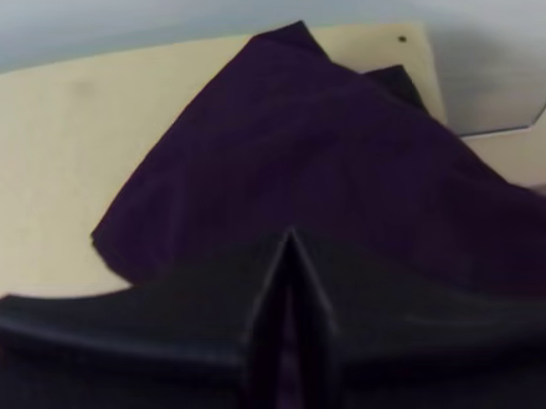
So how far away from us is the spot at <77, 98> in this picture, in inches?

14.4 in.

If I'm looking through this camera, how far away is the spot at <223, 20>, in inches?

16.8 in.

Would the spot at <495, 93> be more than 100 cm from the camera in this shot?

No.

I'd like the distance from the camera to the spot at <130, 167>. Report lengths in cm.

32.7 cm.

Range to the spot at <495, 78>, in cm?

54.2 cm.

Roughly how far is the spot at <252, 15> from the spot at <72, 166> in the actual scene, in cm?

24.2 cm.

